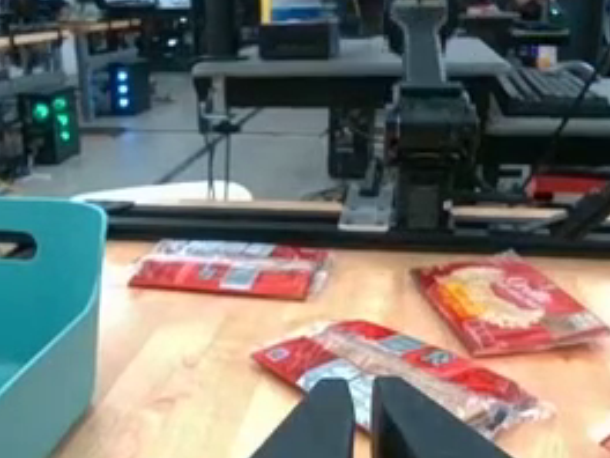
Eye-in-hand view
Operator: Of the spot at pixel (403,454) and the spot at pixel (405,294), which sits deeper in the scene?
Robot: spot at pixel (405,294)
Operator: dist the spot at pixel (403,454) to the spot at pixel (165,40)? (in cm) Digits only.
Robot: 617.1
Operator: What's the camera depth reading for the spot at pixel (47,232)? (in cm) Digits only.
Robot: 47.4
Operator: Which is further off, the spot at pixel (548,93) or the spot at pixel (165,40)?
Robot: spot at pixel (165,40)
